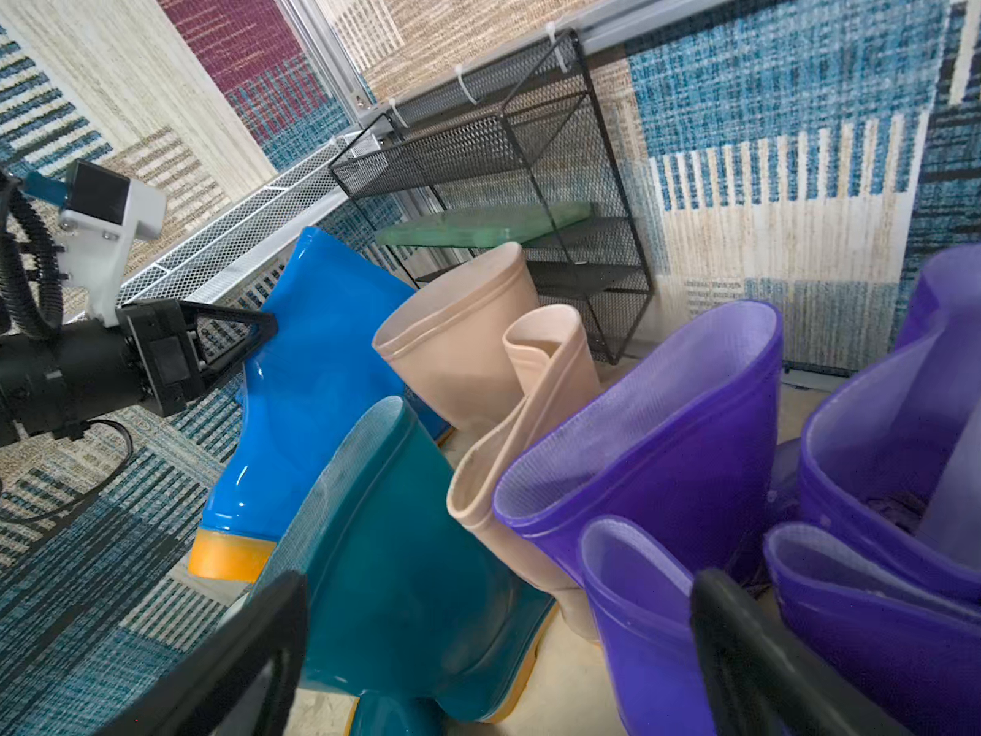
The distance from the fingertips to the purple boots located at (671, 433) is thirteen centimetres.
